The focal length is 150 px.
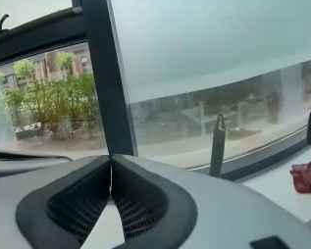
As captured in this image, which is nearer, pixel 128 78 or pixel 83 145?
pixel 128 78

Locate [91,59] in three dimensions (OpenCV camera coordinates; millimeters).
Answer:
(-167, -173, 350)

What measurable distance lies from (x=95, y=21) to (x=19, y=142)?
2.089 feet

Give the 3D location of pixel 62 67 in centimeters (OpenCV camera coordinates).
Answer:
(-32.6, -19.4, 43.3)

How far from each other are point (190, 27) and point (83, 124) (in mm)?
519

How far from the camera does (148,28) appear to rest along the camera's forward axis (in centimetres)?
43.5

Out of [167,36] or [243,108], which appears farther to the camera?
[243,108]

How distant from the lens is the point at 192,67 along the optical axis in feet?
1.639

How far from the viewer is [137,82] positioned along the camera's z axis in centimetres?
48.7

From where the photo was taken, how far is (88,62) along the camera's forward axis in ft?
1.436

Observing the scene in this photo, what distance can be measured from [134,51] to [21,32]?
1.344 feet

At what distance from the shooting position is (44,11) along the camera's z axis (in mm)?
318

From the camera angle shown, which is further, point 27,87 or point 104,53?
point 27,87

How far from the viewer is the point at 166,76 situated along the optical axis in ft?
1.632

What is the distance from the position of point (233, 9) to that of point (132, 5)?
379mm

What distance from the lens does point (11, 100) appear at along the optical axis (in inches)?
17.62

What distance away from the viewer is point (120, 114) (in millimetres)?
412
